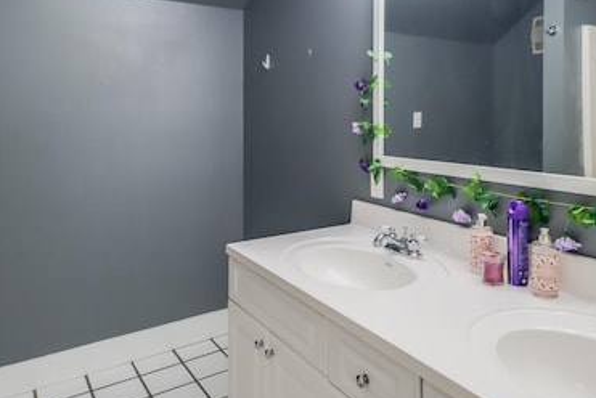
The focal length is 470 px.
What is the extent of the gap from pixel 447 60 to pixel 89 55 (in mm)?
1722

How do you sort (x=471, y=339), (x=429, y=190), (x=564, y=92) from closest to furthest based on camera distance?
1. (x=471, y=339)
2. (x=564, y=92)
3. (x=429, y=190)

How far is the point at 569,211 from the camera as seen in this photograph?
3.65 ft

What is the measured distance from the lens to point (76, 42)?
89.0 inches

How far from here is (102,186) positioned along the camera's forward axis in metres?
2.43

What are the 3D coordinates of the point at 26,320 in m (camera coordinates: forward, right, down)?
(2.35, -1.22, 0.54)

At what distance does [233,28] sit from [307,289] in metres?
1.94

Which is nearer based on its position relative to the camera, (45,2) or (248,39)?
(45,2)

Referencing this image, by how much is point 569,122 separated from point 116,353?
92.2 inches

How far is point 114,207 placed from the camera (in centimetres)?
248

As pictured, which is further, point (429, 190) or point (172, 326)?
point (172, 326)

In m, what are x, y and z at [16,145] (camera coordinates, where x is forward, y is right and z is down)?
(2.22, -1.25, -0.26)

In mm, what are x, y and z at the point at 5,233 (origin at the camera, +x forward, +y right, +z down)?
(2260, -1290, 137)

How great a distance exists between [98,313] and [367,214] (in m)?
1.52

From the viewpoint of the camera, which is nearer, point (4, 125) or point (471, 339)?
point (471, 339)

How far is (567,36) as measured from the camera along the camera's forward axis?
3.55ft

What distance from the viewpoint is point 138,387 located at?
2328 mm

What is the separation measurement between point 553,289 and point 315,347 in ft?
1.92

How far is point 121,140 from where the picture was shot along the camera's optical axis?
96.0 inches

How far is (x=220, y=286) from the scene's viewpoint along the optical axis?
284cm

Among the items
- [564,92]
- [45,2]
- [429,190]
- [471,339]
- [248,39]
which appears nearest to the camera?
[471,339]

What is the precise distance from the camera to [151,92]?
2.47 metres

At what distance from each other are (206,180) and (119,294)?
0.72m
